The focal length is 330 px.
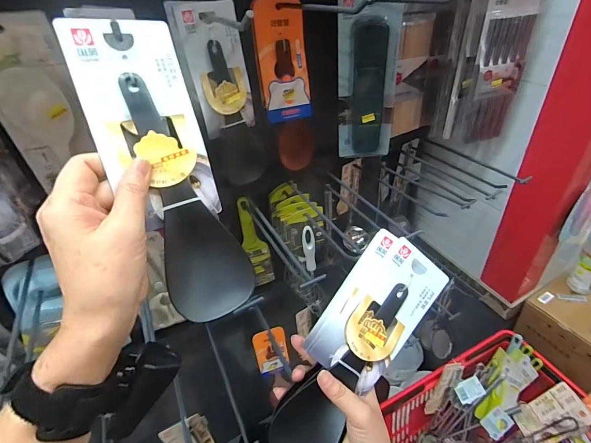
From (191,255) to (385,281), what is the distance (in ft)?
0.652

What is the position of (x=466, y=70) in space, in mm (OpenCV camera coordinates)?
(316, -278, 578)

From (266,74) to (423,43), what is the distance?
0.996ft

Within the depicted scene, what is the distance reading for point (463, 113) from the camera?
61.8 cm

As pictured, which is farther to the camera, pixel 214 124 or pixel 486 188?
pixel 486 188

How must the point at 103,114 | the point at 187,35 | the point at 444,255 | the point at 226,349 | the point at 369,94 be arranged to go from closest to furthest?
1. the point at 103,114
2. the point at 187,35
3. the point at 369,94
4. the point at 444,255
5. the point at 226,349

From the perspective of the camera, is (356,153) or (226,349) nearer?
(356,153)

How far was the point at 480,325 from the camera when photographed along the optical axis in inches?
37.29

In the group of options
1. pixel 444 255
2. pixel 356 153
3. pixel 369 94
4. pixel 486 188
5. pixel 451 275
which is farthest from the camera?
pixel 444 255

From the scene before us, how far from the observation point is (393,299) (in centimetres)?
34.1

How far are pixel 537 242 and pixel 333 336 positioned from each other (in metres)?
0.683

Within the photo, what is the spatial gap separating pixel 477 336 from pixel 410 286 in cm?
80.4

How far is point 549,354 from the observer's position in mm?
831

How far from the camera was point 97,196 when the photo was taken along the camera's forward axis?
25.1 cm

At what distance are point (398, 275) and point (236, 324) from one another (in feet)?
3.200

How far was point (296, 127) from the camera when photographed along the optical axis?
563 mm

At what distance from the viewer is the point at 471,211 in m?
0.843

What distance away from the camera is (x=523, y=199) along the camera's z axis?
71.7cm

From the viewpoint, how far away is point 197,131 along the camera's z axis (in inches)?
11.37

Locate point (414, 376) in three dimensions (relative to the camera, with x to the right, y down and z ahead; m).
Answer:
(0.473, 0.612, 1.264)

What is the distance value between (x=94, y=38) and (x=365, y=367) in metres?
0.368

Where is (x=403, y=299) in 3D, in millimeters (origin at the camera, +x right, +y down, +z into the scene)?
(116, 83, 342)

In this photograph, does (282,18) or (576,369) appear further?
(576,369)
